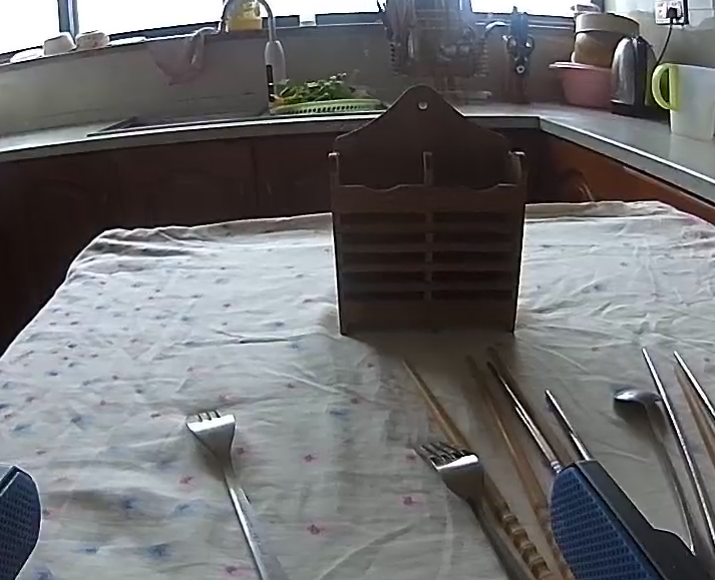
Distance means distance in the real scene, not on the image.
The Euclidean distance from the spot at pixel (624, 85) to the spot at pixel (683, 427) measures 145.4 cm.
The Euclidean distance from the spot at pixel (331, 439) to the spot at pixel (656, 558) measures 28.7 cm.
The Euclidean distance from the spot at pixel (683, 86) to the spot at pixel (451, 164) measures 99.6 cm.
